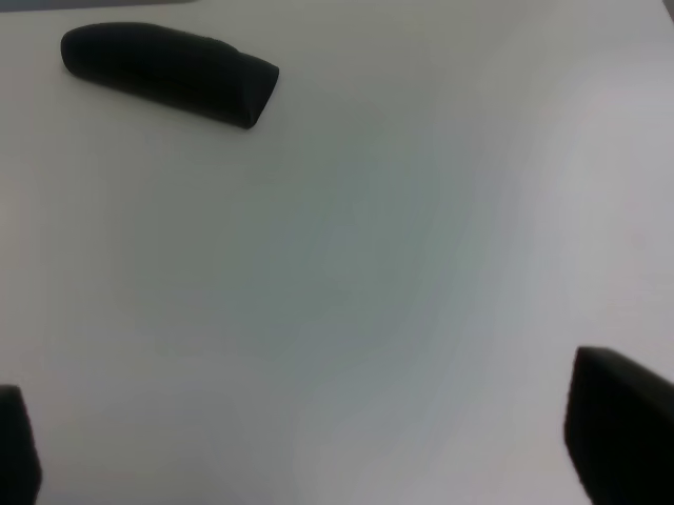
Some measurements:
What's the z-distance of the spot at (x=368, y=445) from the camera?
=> About 0.273 meters from the camera.
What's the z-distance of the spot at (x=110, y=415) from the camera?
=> About 0.274 meters from the camera.
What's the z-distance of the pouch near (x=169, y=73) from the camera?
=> About 0.347 meters from the camera.
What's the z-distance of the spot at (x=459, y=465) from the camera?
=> About 0.270 meters from the camera.
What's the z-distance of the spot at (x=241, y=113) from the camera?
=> About 0.348 meters from the camera.
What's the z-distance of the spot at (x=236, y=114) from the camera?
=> About 0.349 meters from the camera.
